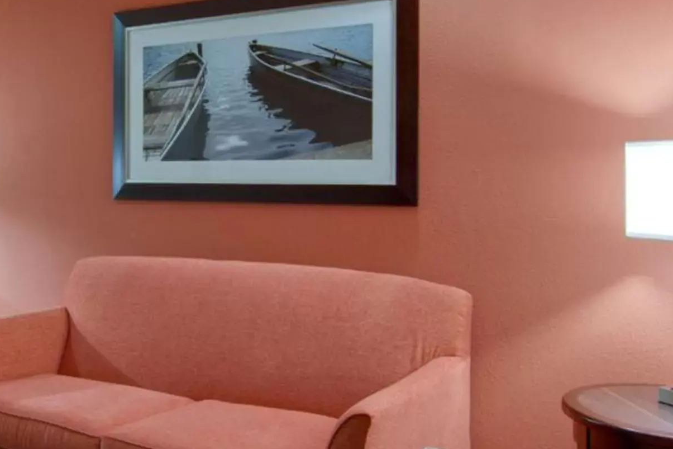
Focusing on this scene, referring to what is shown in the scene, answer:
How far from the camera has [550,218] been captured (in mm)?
2797

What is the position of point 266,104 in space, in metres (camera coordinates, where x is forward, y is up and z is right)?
(3.19, 0.45, -0.27)

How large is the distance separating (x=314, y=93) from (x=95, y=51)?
107 centimetres

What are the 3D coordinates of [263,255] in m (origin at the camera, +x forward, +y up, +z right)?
(3.23, -0.11, -0.28)

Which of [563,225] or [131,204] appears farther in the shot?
[131,204]

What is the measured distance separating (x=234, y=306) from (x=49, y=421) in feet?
2.47

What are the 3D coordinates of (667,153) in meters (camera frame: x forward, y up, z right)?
(2.22, 0.17, 0.76)

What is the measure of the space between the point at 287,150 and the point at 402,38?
0.57m

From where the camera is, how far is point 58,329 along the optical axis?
3.21 m

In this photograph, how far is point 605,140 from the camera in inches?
107

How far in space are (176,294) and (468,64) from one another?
1281mm

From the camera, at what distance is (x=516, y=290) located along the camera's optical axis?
2.85 metres

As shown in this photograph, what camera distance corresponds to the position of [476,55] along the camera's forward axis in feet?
9.43

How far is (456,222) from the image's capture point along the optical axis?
2928mm

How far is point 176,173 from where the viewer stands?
3367mm

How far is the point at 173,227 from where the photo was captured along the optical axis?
3401 mm

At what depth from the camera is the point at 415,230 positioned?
117 inches

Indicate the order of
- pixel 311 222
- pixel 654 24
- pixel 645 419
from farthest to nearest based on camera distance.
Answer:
pixel 311 222, pixel 654 24, pixel 645 419

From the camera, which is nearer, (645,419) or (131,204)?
(645,419)

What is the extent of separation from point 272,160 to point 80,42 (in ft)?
3.59

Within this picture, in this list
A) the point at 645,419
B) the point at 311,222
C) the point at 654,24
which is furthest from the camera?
the point at 311,222

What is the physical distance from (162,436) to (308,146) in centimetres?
120

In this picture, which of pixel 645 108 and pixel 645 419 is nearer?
pixel 645 419
